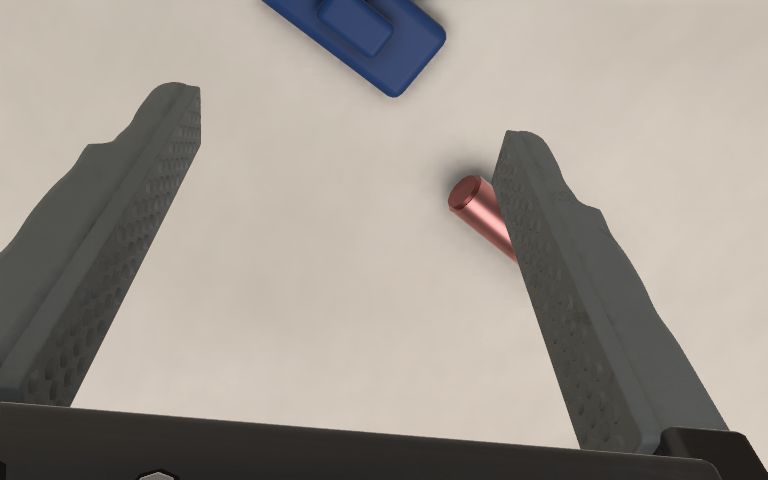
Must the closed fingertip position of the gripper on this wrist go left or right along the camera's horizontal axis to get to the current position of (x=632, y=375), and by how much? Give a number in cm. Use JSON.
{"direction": "right", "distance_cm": 4.6}

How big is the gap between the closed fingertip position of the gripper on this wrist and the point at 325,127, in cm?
17.3

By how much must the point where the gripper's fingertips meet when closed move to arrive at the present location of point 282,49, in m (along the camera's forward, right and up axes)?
(0.143, -0.043, 0.068)

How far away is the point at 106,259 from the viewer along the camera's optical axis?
0.324 feet

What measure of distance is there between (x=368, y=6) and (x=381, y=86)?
1.64 inches

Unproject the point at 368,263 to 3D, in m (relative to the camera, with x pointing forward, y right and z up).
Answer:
(0.388, -0.010, -0.015)

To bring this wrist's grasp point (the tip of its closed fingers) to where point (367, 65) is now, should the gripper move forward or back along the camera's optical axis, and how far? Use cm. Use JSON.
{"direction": "forward", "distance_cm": 13.6}

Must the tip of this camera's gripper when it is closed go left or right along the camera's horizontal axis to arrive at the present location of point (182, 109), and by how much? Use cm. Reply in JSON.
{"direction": "left", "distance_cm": 3.9}

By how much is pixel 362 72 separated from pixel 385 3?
3.5cm

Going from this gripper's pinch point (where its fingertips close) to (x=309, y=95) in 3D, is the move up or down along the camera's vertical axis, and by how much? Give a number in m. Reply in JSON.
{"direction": "up", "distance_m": 0.048}

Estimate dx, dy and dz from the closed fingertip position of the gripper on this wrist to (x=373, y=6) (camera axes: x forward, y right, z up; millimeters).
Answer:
(120, 3, 81)

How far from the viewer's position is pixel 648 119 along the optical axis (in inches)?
13.21

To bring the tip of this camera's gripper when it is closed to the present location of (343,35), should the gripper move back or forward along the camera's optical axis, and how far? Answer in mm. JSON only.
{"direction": "forward", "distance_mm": 119}

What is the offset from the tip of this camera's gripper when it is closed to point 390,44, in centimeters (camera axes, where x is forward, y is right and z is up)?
(13.0, 1.1, 6.7)

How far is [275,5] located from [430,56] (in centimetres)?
7.8

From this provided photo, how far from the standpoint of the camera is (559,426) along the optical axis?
1.589ft

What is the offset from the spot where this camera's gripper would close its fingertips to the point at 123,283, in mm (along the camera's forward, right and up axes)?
(-54, -39, -36)

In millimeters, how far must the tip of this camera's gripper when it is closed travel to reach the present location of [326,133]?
175

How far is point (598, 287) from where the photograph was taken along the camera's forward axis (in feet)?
0.360

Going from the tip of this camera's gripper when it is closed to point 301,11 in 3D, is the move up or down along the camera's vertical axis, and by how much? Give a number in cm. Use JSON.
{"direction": "up", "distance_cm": 7.9}
